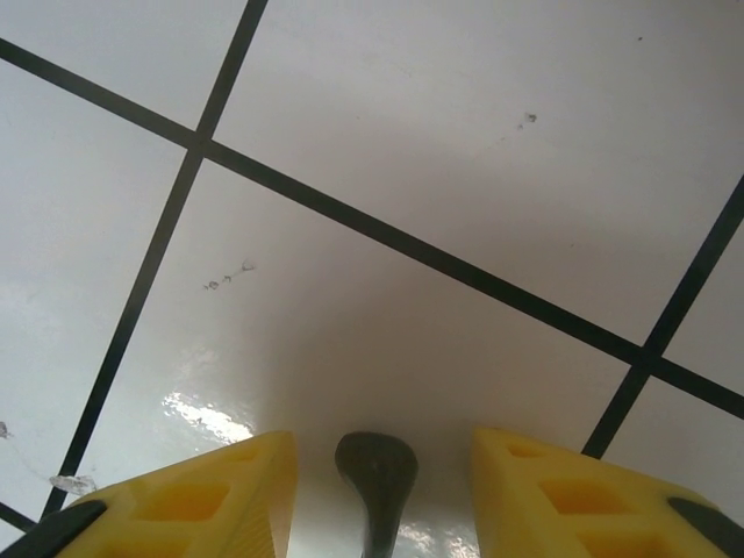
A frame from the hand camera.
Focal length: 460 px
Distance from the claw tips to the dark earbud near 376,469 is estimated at 0.004 meters.
